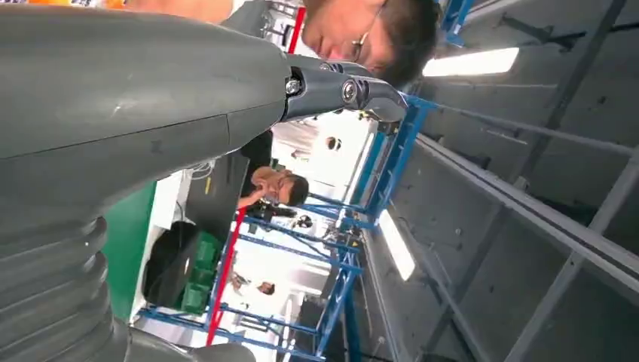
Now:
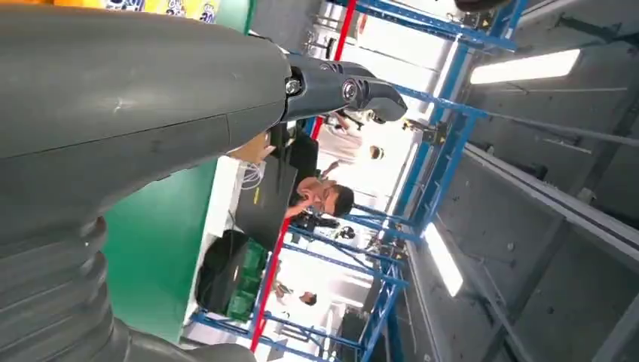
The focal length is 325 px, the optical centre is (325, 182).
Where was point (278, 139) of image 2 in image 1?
hidden
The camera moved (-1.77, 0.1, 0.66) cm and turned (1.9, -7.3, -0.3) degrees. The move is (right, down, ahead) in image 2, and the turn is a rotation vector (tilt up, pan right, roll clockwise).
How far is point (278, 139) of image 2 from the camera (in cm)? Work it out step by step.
Match in image 1: hidden, so can't triangulate
Depth by eye ≈ 85.7 cm
